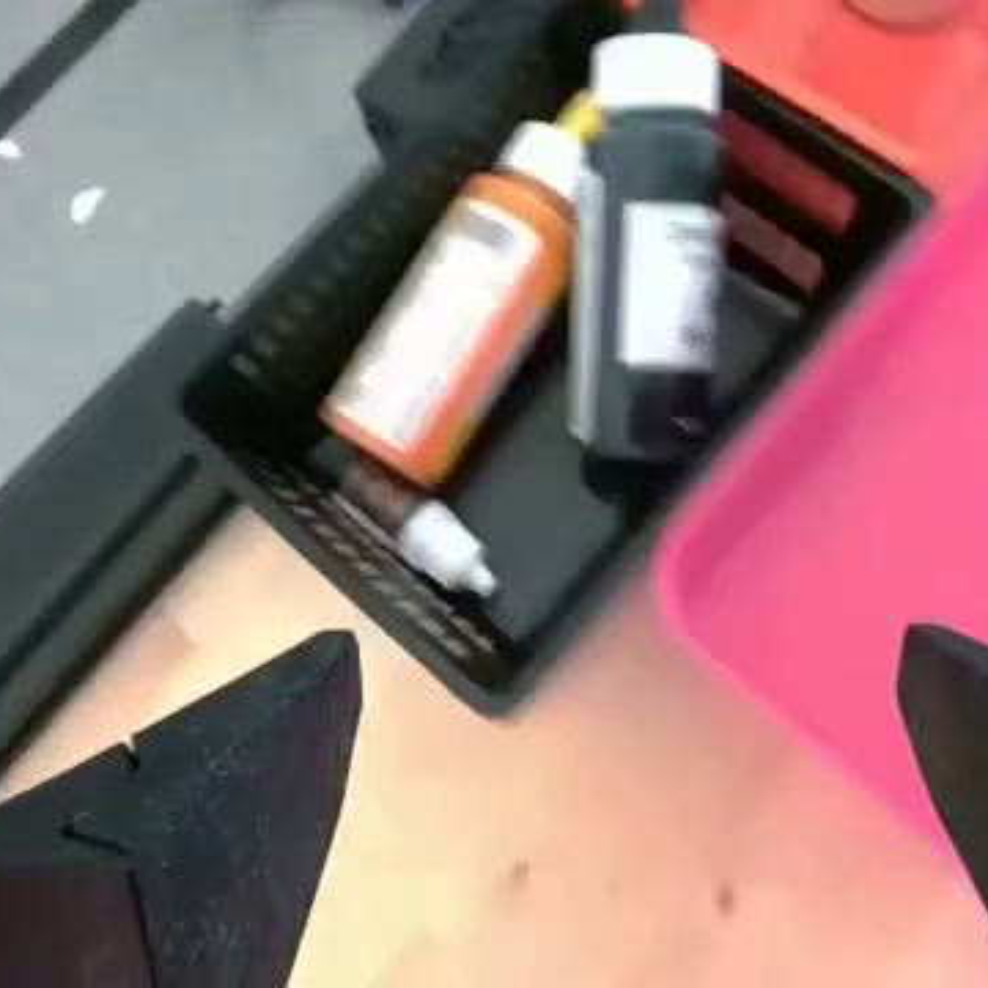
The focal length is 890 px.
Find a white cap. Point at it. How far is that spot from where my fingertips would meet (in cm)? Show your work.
Where the fingertips would meet: at (625, 659), depth ≈ 11.0 cm
White cap: at (654, 69), depth ≈ 20.0 cm
Forward = object depth − fingertip depth = 20.0 − 11.0 = 9.0 cm
Right of the fingertips ≈ 1.5 cm
Down from the fingertips ≈ -11.7 cm
Total distance = √(forward² + right² + down²) = √(9.0² + 1.5² + (-11.7)²) = 14.8 cm
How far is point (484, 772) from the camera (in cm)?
23.0
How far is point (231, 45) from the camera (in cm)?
129.8
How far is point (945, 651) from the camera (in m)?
0.097
